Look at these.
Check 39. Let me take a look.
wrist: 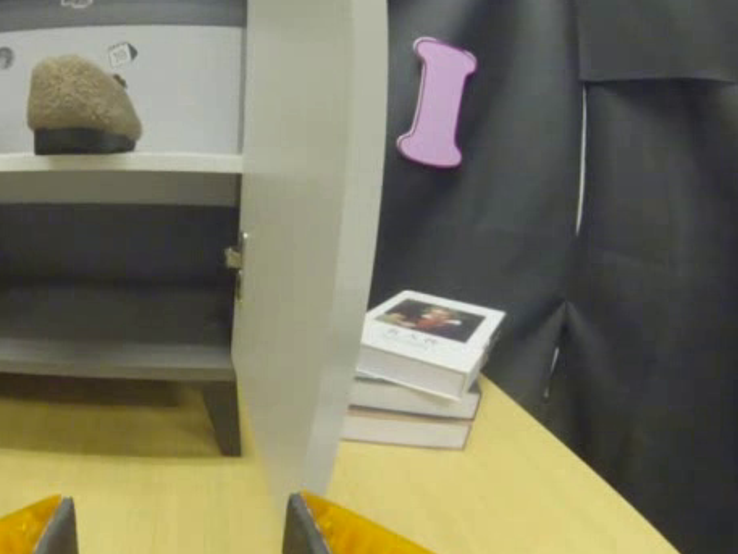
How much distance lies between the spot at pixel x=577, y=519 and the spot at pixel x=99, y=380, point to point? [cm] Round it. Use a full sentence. A string stretched from the spot at pixel x=577, y=519 to the spot at pixel x=99, y=380 would measure 62cm.
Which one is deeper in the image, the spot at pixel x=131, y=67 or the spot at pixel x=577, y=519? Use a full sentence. Looking at the spot at pixel x=577, y=519 and the spot at pixel x=131, y=67, the one further back is the spot at pixel x=131, y=67.
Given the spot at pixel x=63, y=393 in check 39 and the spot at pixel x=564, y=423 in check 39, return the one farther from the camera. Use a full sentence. Between the spot at pixel x=63, y=393 in check 39 and the spot at pixel x=564, y=423 in check 39, the object deeper in the scene is the spot at pixel x=564, y=423 in check 39.
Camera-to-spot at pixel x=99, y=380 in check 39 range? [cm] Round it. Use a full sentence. The camera sees the spot at pixel x=99, y=380 in check 39 at a depth of 58cm.
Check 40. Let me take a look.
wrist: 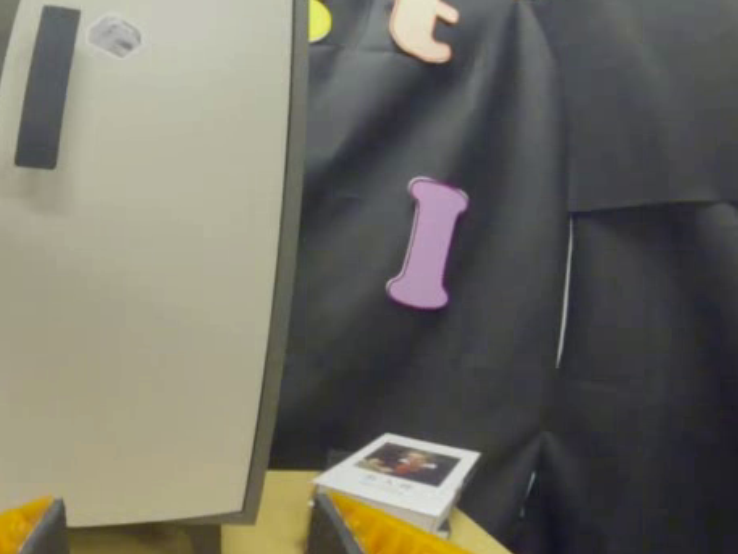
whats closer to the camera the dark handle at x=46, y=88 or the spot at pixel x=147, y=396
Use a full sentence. In the depth comparison of the dark handle at x=46, y=88 and the spot at pixel x=147, y=396, the closer one is the dark handle at x=46, y=88.
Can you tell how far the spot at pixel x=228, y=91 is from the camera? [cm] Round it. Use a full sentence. The camera sees the spot at pixel x=228, y=91 at a depth of 43cm.
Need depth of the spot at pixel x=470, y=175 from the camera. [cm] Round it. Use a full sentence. The spot at pixel x=470, y=175 has a depth from the camera of 110cm.
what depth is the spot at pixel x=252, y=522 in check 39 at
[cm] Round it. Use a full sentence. The spot at pixel x=252, y=522 in check 39 has a depth from the camera of 39cm.
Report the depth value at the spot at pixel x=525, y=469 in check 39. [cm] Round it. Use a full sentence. Measured from the camera, the spot at pixel x=525, y=469 in check 39 is 57cm away.
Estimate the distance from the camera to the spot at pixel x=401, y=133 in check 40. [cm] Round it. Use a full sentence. From where the picture was taken, the spot at pixel x=401, y=133 in check 40 is about 106cm away.
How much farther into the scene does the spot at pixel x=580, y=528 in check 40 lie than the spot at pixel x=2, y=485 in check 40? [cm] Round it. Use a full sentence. The extra depth of the spot at pixel x=580, y=528 in check 40 over the spot at pixel x=2, y=485 in check 40 is 69cm.
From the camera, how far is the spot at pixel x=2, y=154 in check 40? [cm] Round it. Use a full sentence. The scene depth at the spot at pixel x=2, y=154 in check 40 is 29cm.
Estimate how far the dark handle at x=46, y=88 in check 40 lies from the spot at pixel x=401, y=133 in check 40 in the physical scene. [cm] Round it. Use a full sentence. The estimated distance from the dark handle at x=46, y=88 in check 40 to the spot at pixel x=401, y=133 in check 40 is 84cm.
